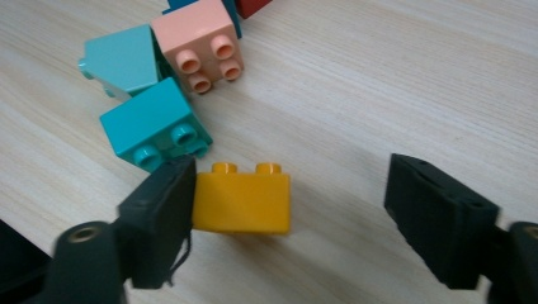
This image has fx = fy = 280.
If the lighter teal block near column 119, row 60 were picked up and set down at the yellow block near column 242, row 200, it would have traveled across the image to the right.
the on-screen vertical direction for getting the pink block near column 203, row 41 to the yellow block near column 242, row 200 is down
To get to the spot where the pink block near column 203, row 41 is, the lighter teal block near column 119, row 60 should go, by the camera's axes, 1.3 inches right, 0.3 inches up and 0.1 inches forward.
